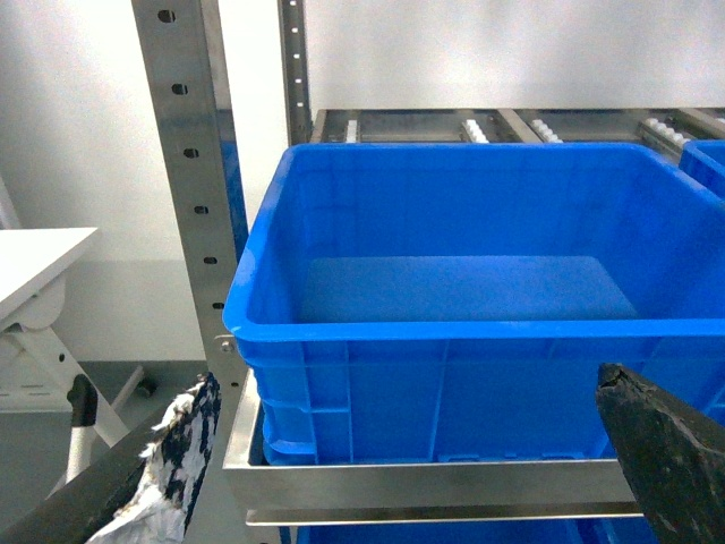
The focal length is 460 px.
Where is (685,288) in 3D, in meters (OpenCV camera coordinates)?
(0.314, 0.004, 0.460)

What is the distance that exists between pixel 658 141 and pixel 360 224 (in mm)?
826

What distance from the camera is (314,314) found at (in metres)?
0.528

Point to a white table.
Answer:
[34,255]

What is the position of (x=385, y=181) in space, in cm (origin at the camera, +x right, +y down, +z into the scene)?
(1.4, -12.3, 55.0)

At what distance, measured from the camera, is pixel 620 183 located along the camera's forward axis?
553mm

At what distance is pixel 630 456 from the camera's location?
0.299 ft

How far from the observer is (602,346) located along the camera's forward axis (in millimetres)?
287

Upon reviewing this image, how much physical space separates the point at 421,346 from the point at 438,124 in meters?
0.917

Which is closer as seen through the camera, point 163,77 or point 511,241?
point 163,77

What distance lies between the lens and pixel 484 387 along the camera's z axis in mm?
313

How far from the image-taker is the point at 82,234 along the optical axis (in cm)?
85.8

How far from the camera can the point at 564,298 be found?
0.555m

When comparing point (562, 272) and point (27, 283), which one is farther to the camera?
point (27, 283)

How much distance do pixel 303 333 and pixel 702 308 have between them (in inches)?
15.46

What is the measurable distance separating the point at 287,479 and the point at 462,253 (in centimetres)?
36.8

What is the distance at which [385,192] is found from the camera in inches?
21.95

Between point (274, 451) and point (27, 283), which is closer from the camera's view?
point (274, 451)
